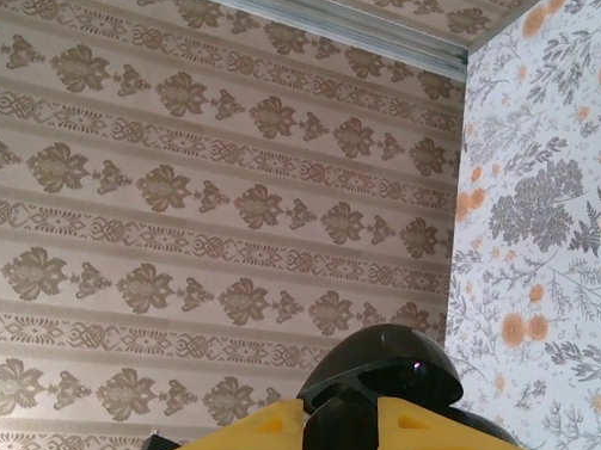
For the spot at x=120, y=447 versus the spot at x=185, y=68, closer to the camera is the spot at x=120, y=447.
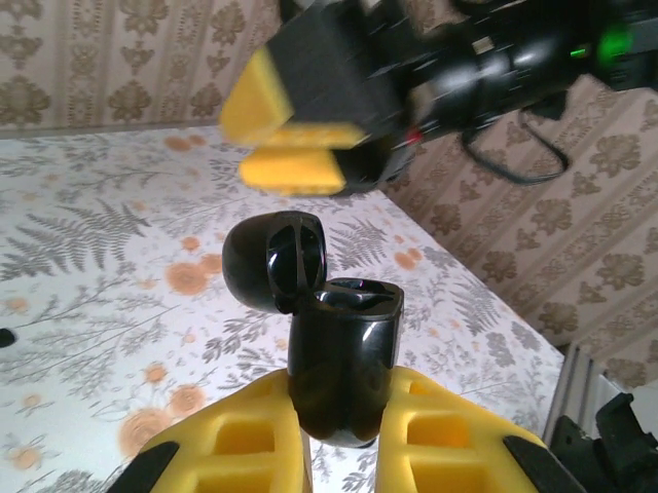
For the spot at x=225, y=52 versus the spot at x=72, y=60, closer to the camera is the spot at x=72, y=60.
